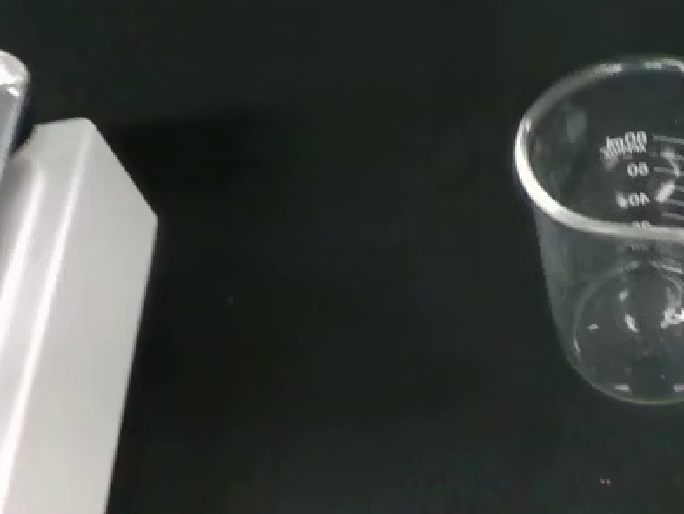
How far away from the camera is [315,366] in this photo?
0.304 m

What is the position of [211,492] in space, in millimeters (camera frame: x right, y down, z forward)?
(-34, 62, 290)

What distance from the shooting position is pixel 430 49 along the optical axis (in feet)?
1.216

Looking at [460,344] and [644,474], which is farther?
[460,344]

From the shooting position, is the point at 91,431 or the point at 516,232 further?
the point at 516,232

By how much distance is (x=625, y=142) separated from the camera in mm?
255

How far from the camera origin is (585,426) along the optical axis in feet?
0.896

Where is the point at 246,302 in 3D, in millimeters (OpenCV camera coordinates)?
(-29, 14, 324)

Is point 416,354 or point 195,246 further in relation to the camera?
point 195,246

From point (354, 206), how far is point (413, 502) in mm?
101

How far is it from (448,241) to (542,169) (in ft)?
0.276

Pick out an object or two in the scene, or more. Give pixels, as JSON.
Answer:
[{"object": "beaker", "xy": [648, 230]}]

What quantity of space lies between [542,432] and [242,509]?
0.264 ft

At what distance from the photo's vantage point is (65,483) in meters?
0.266

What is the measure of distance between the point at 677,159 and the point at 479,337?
7.6 centimetres

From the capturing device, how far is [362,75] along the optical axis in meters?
0.371

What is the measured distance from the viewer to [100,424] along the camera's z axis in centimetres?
28.7

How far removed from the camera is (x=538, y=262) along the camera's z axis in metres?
0.306
